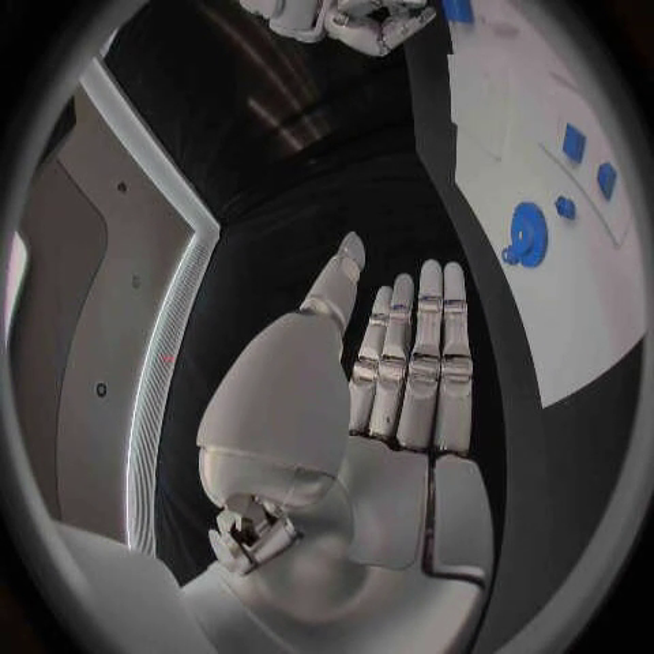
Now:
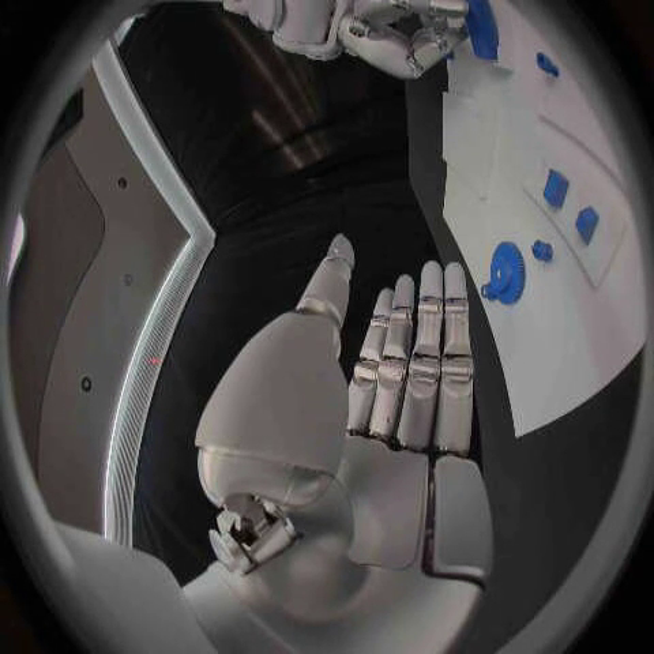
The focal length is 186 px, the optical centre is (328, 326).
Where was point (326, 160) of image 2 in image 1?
[326, 139]
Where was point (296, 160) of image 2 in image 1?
[295, 142]
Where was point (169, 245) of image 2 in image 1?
[174, 243]
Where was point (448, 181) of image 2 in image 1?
[459, 145]
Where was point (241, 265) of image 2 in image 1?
[248, 253]
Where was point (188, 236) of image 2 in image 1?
[193, 231]
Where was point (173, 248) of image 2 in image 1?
[179, 245]
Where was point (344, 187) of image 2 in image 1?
[347, 164]
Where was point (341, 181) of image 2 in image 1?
[344, 159]
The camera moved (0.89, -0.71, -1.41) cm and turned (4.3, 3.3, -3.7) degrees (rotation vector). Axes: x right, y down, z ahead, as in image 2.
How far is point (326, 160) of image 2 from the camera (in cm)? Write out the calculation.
In image 1: (326, 139)
Lens distortion: too large to triangulate
Estimated depth ≈ 107.0 cm
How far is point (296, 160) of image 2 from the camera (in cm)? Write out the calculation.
In image 1: (295, 142)
Lens distortion: too large to triangulate
Estimated depth ≈ 109.2 cm
